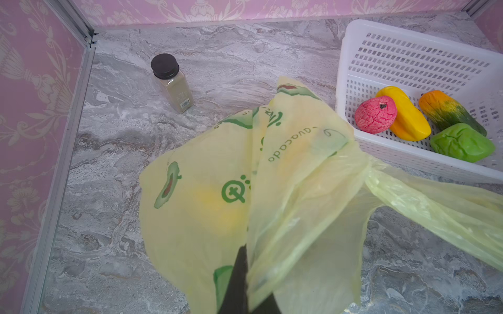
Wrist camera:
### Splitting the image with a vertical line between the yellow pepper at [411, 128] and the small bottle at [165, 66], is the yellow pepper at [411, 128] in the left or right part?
Right

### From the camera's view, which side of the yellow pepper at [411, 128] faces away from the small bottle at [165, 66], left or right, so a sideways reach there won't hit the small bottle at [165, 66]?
Right

